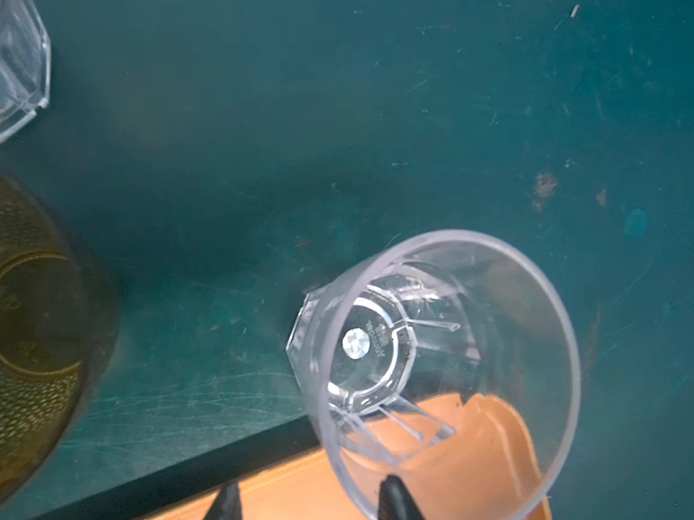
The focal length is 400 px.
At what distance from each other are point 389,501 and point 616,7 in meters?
0.311

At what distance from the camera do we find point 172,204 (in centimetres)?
17.6

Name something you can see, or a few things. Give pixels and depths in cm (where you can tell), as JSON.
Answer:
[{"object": "tall clear glass", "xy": [444, 386]}, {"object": "table", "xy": [363, 57], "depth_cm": 21.2}]

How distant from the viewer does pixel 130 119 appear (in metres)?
0.172

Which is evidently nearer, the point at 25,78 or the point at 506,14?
the point at 25,78

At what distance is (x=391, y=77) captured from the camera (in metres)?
0.217

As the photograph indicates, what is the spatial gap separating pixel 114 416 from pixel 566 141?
0.277 meters

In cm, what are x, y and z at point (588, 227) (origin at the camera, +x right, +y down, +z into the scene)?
(14.1, -1.7, 25.3)

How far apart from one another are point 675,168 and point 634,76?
0.061 metres

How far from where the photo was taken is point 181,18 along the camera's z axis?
182 millimetres

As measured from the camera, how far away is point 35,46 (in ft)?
0.519

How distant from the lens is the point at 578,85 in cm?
25.7

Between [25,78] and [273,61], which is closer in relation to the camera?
[25,78]

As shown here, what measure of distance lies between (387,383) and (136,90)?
17.4 cm

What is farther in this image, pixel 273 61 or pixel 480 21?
pixel 480 21

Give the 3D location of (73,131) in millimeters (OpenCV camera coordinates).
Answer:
(-120, -52, 164)

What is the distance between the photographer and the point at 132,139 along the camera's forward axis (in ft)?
0.565

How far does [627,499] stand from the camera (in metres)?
0.251
